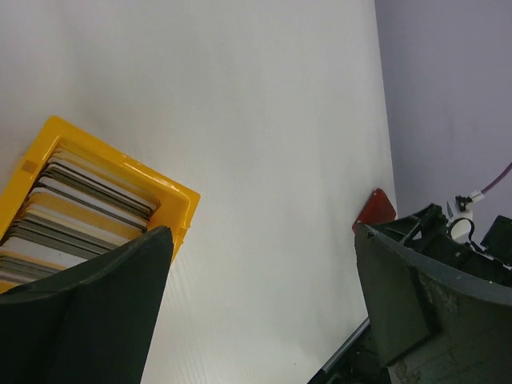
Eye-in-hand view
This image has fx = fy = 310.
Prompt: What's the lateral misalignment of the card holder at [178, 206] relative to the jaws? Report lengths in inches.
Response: Left by 2.7in

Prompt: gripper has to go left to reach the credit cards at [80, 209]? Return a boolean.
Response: True

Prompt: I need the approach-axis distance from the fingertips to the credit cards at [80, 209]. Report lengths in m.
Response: 0.061m

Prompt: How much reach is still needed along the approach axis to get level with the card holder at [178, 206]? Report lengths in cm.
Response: 7.5cm

